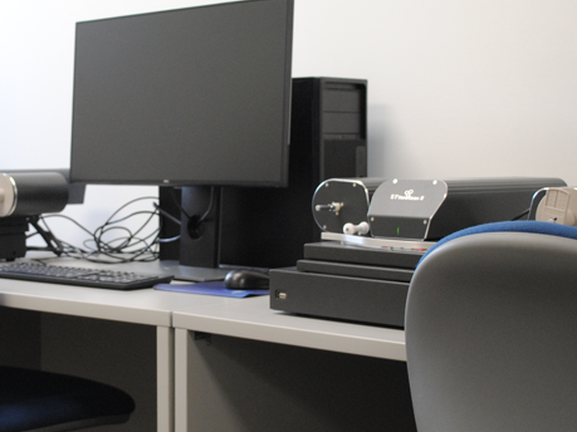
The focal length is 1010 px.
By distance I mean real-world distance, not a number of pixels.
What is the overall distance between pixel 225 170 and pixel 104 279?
31 centimetres

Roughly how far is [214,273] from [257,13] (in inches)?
20.1

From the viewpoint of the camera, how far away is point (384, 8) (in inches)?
86.7

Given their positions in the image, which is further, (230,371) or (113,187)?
(113,187)

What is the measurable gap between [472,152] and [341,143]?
266 mm

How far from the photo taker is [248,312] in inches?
60.4

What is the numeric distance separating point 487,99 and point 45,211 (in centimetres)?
98

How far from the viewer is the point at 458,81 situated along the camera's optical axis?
6.93 feet

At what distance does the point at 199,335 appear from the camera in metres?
1.54

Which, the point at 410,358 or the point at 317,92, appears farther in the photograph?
the point at 317,92

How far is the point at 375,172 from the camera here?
88.9 inches

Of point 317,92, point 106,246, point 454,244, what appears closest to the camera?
point 454,244

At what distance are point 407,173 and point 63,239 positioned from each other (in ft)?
3.62

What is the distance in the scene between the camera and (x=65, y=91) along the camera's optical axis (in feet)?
9.19

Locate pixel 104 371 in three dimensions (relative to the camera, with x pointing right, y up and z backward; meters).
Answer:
(-0.48, -0.41, -2.63)

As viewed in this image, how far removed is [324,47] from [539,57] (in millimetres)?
495

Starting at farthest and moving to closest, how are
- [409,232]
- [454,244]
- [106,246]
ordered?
1. [106,246]
2. [409,232]
3. [454,244]

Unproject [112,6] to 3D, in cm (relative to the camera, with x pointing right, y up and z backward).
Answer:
(-47, 56, -268)

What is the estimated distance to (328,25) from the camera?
229 centimetres

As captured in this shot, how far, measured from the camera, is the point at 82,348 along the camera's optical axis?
2664mm

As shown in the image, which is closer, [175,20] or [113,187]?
[175,20]

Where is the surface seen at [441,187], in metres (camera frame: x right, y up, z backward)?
(0.21, 0.04, -1.45)

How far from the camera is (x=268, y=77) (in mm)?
1866
